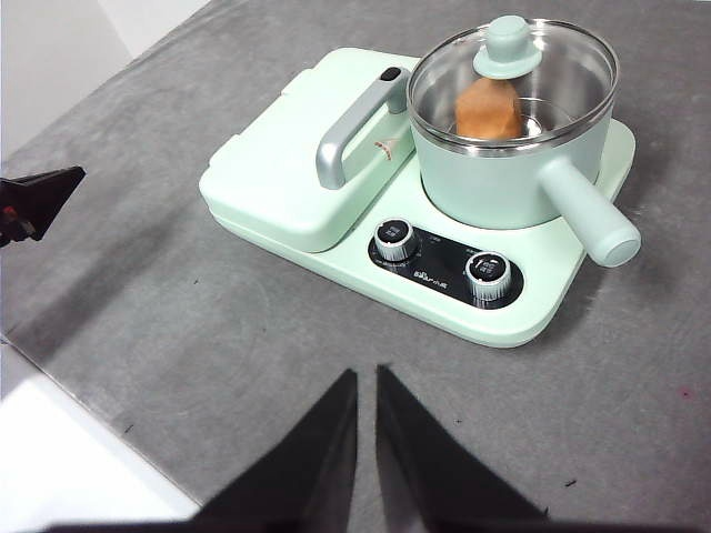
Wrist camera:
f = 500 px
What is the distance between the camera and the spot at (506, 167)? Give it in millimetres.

361

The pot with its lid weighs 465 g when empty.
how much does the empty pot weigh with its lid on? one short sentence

The empty pot with its lid weighs 465 g.

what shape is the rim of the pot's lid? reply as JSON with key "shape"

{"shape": "round"}

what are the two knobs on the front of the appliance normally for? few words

adjusting the cooking settings

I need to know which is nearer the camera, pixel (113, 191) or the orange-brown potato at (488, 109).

orange-brown potato at (488, 109)

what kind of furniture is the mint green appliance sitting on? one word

Table

